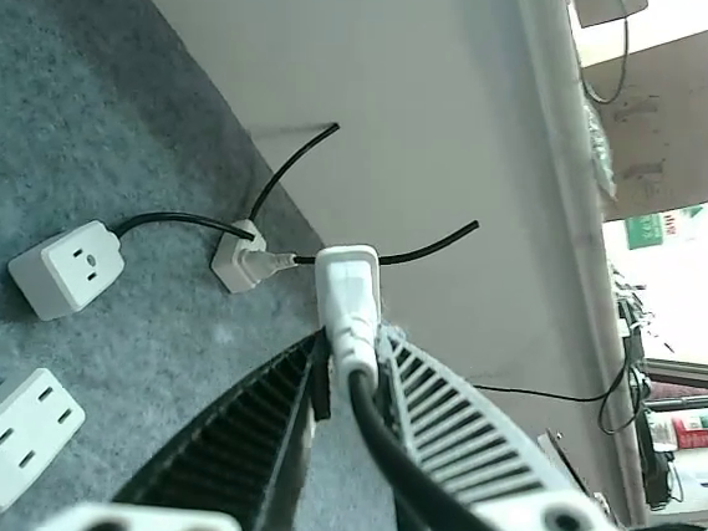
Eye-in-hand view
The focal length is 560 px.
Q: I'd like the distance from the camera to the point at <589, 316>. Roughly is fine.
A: 61 cm
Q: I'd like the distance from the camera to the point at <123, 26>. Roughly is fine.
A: 37 cm
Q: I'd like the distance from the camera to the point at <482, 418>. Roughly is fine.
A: 10 cm
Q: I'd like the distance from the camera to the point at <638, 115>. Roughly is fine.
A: 46 cm
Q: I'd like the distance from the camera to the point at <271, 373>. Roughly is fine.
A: 11 cm
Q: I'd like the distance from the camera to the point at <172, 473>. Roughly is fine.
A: 9 cm
